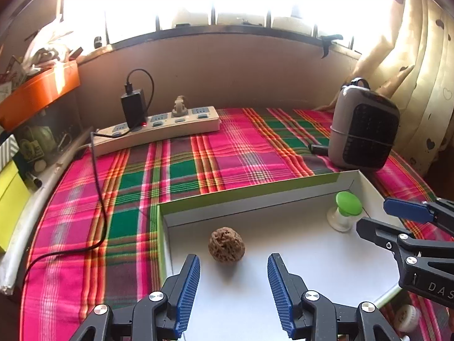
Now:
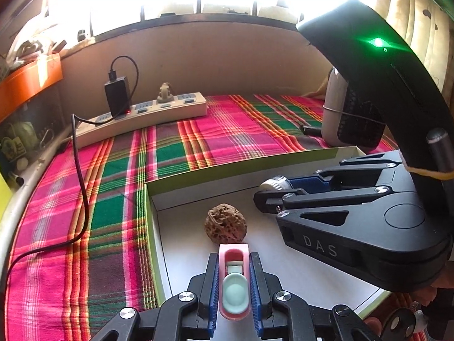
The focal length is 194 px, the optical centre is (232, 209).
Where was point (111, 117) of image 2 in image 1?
[128, 129]
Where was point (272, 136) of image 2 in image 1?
[280, 155]
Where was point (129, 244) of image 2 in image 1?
[142, 255]
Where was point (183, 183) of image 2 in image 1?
[192, 205]
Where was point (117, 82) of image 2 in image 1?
[133, 96]
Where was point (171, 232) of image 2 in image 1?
[180, 247]
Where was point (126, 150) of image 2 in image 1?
[141, 164]
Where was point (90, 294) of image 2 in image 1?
[106, 296]
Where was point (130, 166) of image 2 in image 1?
[144, 180]
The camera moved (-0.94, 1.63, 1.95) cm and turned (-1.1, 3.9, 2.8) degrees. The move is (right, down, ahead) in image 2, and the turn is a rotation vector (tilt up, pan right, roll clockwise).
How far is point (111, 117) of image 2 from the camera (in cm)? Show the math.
Match in image 1: (128, 129)
Lens distortion: too large to triangulate
Estimated depth ≈ 26.5 cm
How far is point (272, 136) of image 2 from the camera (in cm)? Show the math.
Match in image 1: (280, 155)
Lens distortion: too large to triangulate
Estimated depth ≈ 26.6 cm
